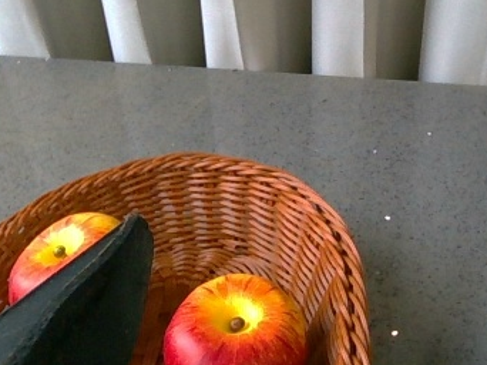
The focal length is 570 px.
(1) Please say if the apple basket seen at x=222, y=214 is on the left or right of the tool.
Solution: Left!
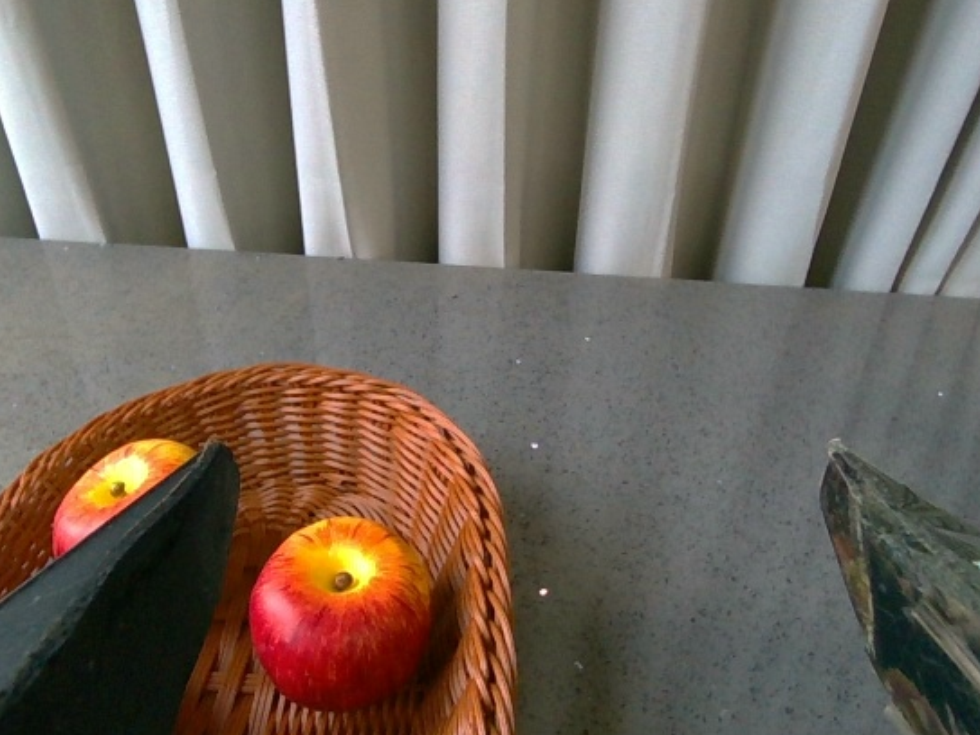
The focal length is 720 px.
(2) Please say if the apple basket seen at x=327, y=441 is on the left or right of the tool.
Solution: Left!
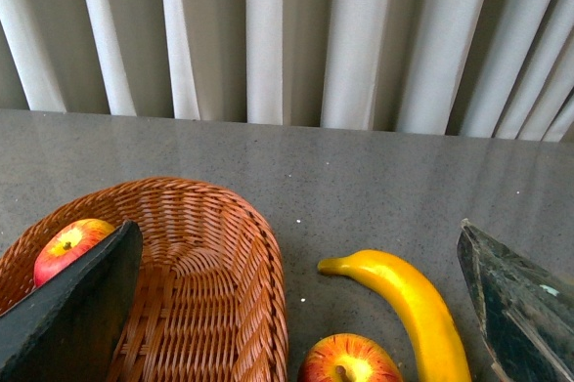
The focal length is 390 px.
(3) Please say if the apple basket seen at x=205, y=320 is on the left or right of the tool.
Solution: Left!
